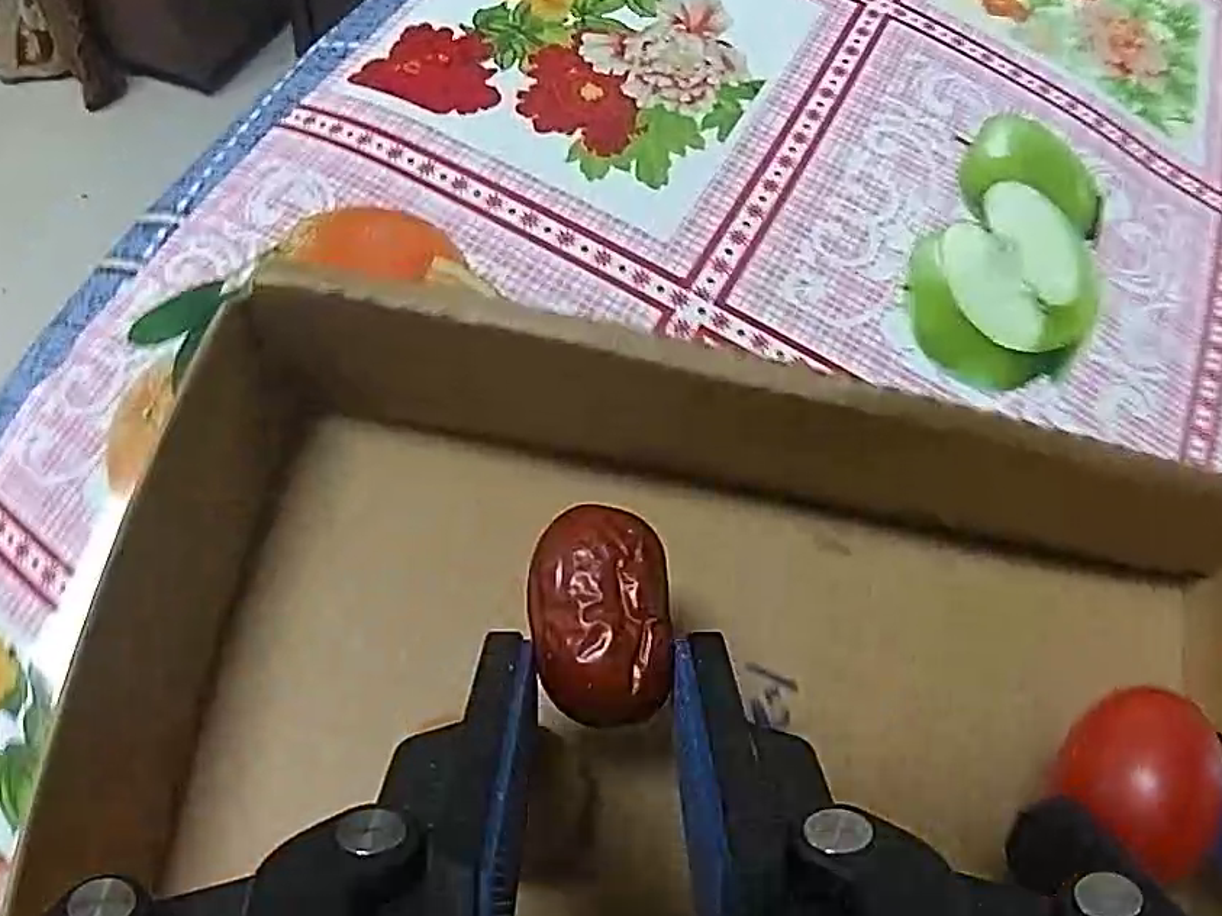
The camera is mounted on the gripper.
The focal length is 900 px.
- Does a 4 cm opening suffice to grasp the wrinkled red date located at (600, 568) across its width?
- Yep
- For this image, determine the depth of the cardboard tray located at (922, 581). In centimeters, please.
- About 16.1 cm from the camera.
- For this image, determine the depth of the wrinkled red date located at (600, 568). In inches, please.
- The depth is 4.7 in.
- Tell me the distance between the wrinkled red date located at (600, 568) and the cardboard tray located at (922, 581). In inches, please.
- Looks like 2.9 in.
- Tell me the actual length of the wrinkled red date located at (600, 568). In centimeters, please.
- I'd say 3.1 cm.
